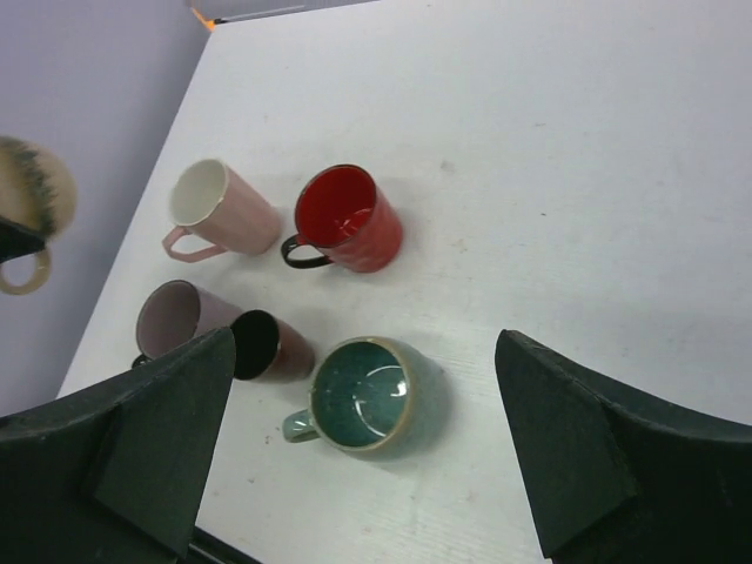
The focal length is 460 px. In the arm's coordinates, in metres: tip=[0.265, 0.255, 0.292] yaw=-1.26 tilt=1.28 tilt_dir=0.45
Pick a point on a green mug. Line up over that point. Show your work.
Green mug: pixel (374, 390)
Where the gripper would land: (510, 418)
Error right in the image ≈ -0.124 m
Error up in the image ≈ 0.030 m
Image right, in the arm's axes = (cos(yaw), sin(yaw)) = (cos(-1.26), sin(-1.26)) = (0.306, -0.952)
Image up, in the arm's axes = (-sin(yaw), cos(yaw)) = (0.952, 0.306)
Move = error right × image right + error up × image up = -0.124 × (0.306, -0.952) + 0.030 × (0.952, 0.306) = (-0.009, 0.127) m
Target = tip + move = (0.265, 0.255) + (-0.009, 0.127) = (0.256, 0.382) m
Length of the move = √((-0.009)² + 0.127²) = 0.127 m
Lined up before the move (within 0.02 m)? 0.127 ≥ 0.02, so no
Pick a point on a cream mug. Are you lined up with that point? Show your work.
Cream mug: pixel (38, 187)
Where the gripper would land: (510, 418)
Error right in the image ≈ -0.320 m
Error up in the image ≈ 0.172 m
Image right, in the arm's axes = (cos(yaw), sin(yaw)) = (cos(-1.26), sin(-1.26)) = (0.306, -0.952)
Image up, in the arm's axes = (-sin(yaw), cos(yaw)) = (0.952, 0.306)
Move = error right × image right + error up × image up = -0.320 × (0.306, -0.952) + 0.172 × (0.952, 0.306) = (0.066, 0.357) m
Target = tip + move = (0.265, 0.255) + (0.066, 0.357) = (0.331, 0.612) m
Length of the move = √(0.066² + 0.357²) = 0.363 m
Lined up (within 0.02 m)? 0.363 ≥ 0.02, so no
